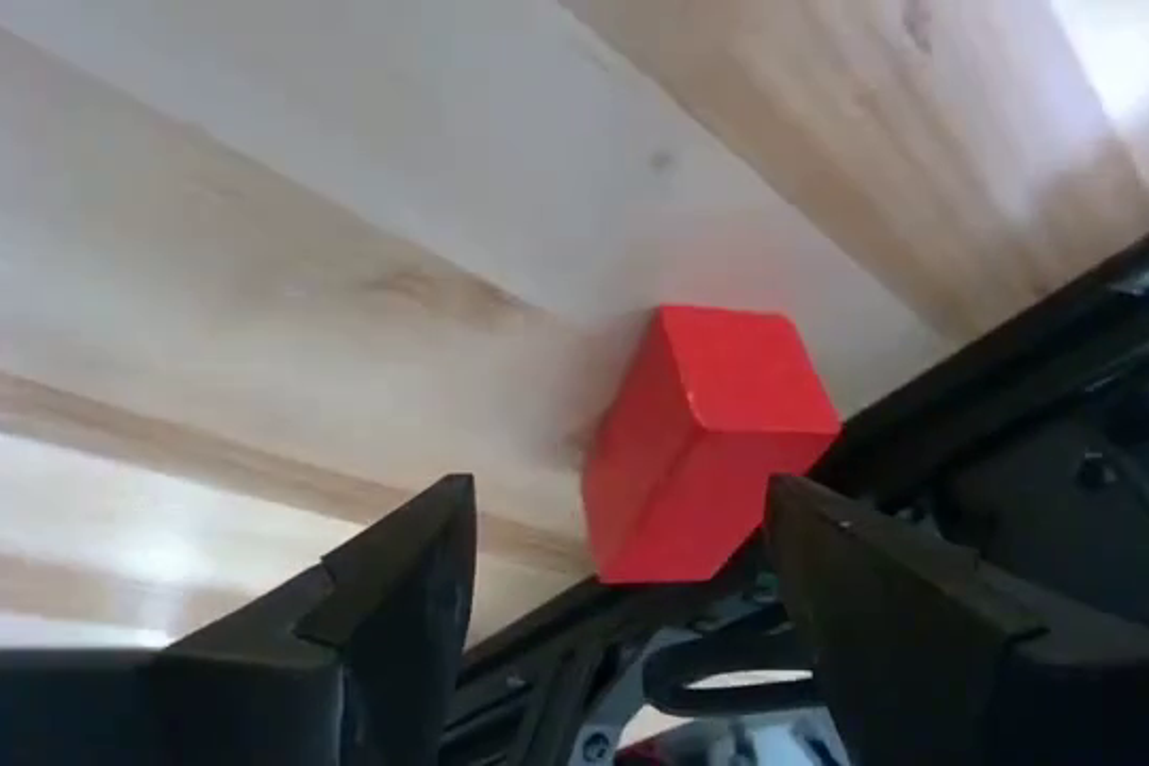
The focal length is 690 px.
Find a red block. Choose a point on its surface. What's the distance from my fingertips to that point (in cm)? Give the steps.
Where the fingertips would meet: pixel (634, 506), depth ≈ 10.9 cm
Red block: pixel (720, 418), depth ≈ 11.8 cm
Forward = object depth - fingertip depth = 11.8 - 10.9 = 0.9 cm
Right of the fingertips ≈ 1.6 cm
Down from the fingertips ≈ -1.3 cm
Straight-line distance = √(forward² + right² + down²) = √(0.9² + 1.6² + (-1.3)²) = 2.2 cm
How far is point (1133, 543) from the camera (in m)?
0.121
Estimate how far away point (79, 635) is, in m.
0.213
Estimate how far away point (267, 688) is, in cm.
4.6
